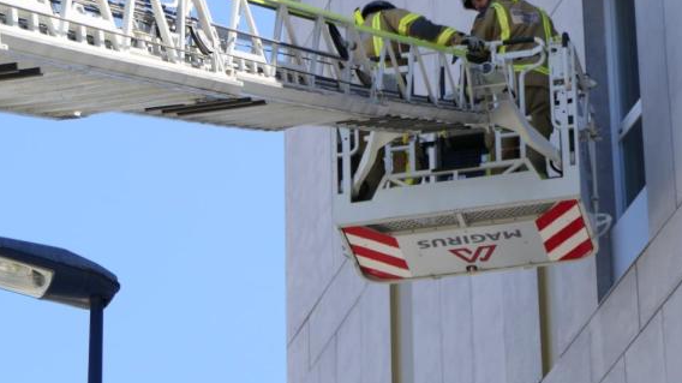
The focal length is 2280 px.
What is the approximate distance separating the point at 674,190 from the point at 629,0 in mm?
2961

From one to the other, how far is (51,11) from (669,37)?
21.2ft

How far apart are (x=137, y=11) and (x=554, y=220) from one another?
15.2 feet

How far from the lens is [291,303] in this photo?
99.5 ft

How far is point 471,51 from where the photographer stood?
19.1 m

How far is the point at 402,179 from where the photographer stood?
1934cm

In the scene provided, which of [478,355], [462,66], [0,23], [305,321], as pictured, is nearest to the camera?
[0,23]

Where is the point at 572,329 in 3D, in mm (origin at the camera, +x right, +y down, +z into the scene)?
(2129, 1272, 20939)

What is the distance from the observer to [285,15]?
17850 mm

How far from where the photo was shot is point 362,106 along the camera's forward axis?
1812cm

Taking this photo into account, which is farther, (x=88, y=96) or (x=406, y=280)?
(x=406, y=280)

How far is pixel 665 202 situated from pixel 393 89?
2632mm

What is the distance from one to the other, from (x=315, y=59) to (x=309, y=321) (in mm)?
11658

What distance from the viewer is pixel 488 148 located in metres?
19.2

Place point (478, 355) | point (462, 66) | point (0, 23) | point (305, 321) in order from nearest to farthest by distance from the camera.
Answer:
1. point (0, 23)
2. point (462, 66)
3. point (478, 355)
4. point (305, 321)

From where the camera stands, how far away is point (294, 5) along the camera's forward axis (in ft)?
58.6

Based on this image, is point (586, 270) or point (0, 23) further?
point (586, 270)

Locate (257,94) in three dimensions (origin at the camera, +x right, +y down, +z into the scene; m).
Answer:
(-0.63, -0.74, 17.21)

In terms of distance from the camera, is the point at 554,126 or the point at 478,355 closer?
the point at 554,126

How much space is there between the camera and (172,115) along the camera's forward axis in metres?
17.3

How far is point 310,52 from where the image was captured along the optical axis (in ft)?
58.1

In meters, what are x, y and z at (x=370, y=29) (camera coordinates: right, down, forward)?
(0.24, -1.30, 18.24)

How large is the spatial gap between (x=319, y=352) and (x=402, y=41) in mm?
10886
